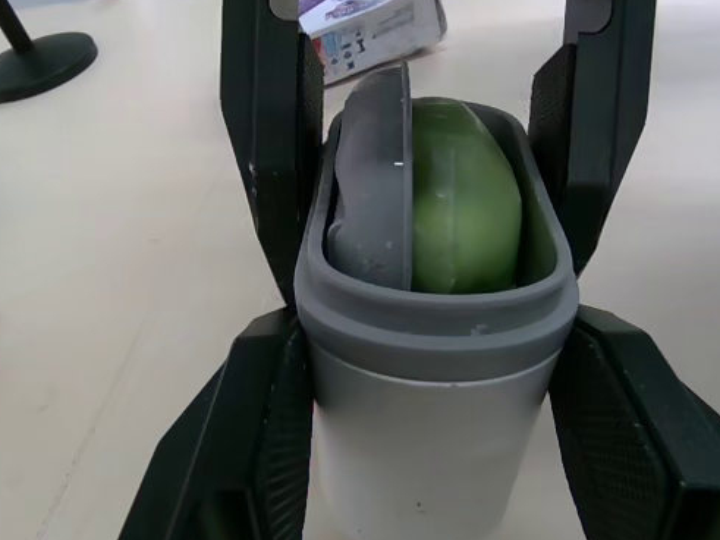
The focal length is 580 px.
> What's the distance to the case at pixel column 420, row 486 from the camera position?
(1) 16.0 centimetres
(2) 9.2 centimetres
2
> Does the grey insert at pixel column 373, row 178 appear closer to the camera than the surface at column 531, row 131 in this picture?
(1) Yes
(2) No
1
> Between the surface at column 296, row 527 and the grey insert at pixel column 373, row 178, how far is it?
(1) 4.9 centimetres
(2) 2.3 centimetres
1
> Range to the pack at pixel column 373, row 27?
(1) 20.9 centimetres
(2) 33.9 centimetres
2
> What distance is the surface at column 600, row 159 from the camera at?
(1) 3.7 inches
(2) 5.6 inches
1
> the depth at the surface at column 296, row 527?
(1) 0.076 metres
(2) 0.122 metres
1
